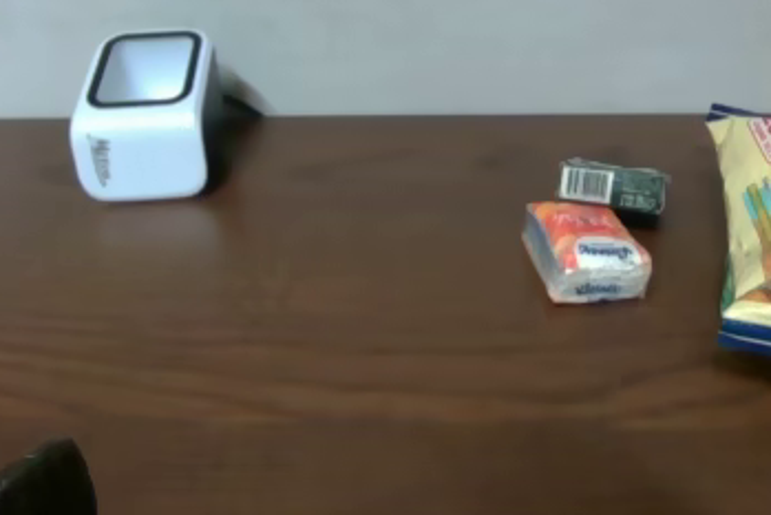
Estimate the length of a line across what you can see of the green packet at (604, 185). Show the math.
True size ~ 6.5 cm
Edge pixels: (559, 179), (664, 194)
Apparent size = sqrt((664 - 559)**2 + (194 - 179)**2) = 106 px
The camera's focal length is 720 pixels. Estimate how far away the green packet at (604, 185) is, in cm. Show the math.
Depth = focal length * true size / apparent size = 720 * 6.5 / 106 = 44.2 cm
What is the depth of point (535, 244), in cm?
41.7
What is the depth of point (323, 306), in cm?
40.0
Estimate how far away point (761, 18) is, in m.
0.57
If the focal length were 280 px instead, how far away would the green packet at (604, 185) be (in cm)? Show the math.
Depth = focal length * true size / apparent size = 280 * 6.5 / 106 = 17.2 cm
